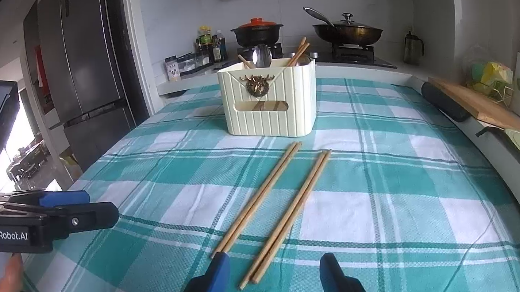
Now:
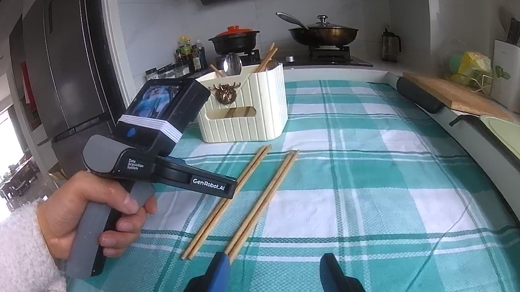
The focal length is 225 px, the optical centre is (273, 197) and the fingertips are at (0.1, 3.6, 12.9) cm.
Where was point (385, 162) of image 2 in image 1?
[416, 168]
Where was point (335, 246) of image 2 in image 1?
[373, 253]
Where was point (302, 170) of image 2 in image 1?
[336, 171]
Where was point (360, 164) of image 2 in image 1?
[392, 169]
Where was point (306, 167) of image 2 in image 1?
[339, 168]
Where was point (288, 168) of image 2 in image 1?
[322, 167]
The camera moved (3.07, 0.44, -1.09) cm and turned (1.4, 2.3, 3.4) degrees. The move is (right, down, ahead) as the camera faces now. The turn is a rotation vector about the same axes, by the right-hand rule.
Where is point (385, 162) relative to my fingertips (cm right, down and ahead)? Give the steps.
Same point in image 1: (416, 168)
Lens distortion: too large to triangulate
Depth by eye ≈ 30.5 cm
Right of the camera ≈ 16.9 cm
Down from the camera ≈ -5.3 cm
Offset = (right, down, depth) - fingertips = (16.9, -5.3, 30.5) - (0.1, 3.6, 12.9) = (16.8, -8.9, 17.6) cm
Between the fingers? no
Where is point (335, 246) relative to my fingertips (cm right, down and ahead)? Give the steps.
Same point in image 1: (373, 253)
Lens distortion: too large to triangulate
Depth by eye ≈ 20.7 cm
Right of the camera ≈ 5.9 cm
Down from the camera ≈ 4.8 cm
Offset = (right, down, depth) - fingertips = (5.9, 4.8, 20.7) - (0.1, 3.6, 12.9) = (5.8, 1.2, 7.8) cm
Between the fingers? no
